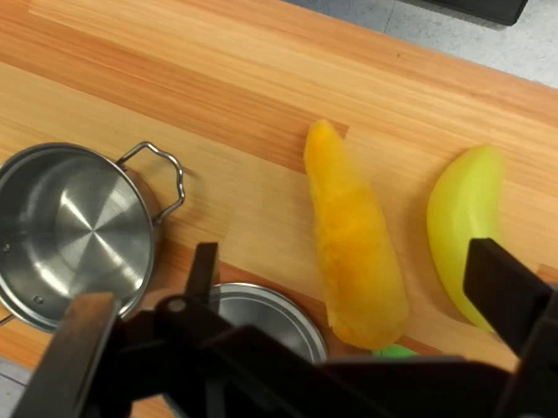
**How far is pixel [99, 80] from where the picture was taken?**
Estimated at 10.0 inches.

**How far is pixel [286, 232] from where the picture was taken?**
Estimated at 9.7 inches.

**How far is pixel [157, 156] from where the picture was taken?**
Estimated at 10.0 inches.

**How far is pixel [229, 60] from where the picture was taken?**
Estimated at 9.5 inches.

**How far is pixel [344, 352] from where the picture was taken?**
Estimated at 9.8 inches.

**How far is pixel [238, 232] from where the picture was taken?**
Estimated at 9.9 inches.

